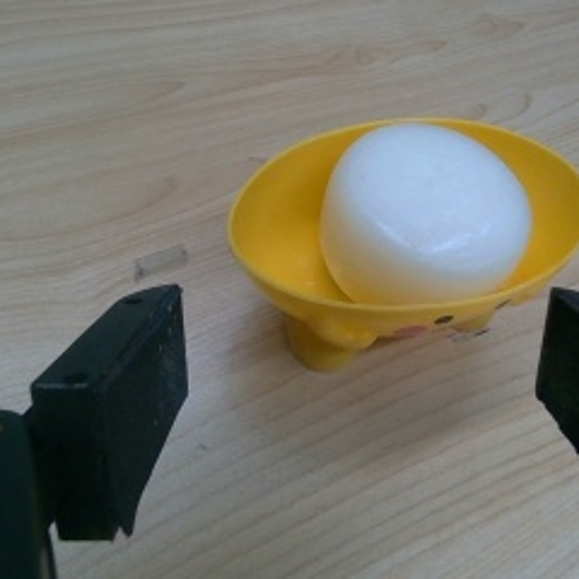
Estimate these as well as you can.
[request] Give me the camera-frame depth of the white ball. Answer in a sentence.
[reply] Measured from the camera, the white ball is 0.154 m away.
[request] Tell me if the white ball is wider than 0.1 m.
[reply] No
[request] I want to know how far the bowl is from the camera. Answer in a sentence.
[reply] Measured from the camera, the bowl is 0.153 m away.
